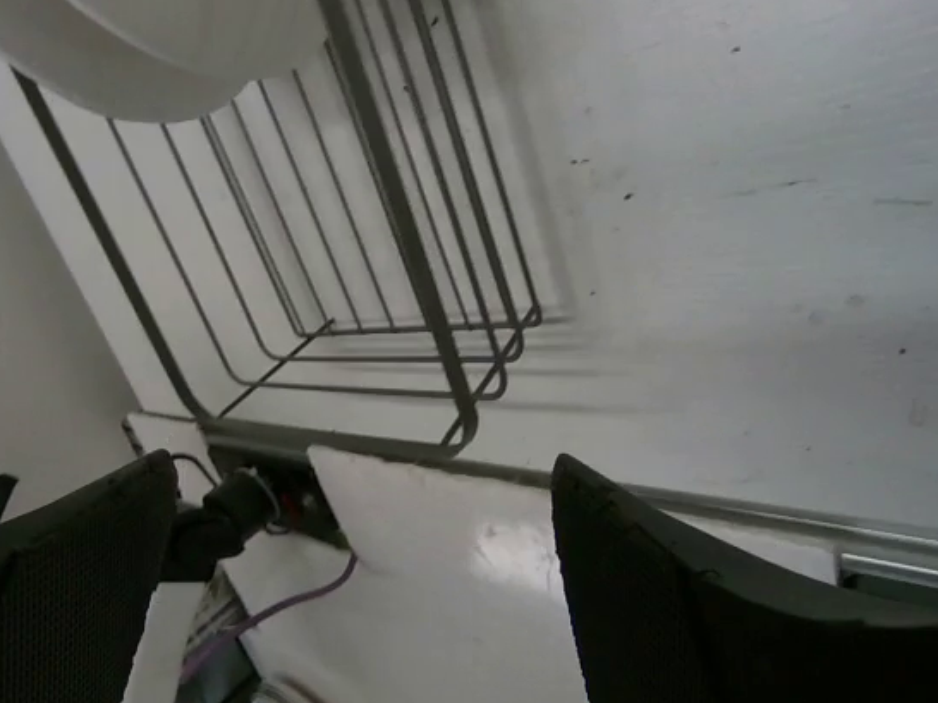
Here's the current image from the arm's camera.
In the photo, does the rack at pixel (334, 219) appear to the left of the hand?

yes

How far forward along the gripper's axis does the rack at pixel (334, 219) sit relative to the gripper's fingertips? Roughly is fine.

About 28cm, forward only.

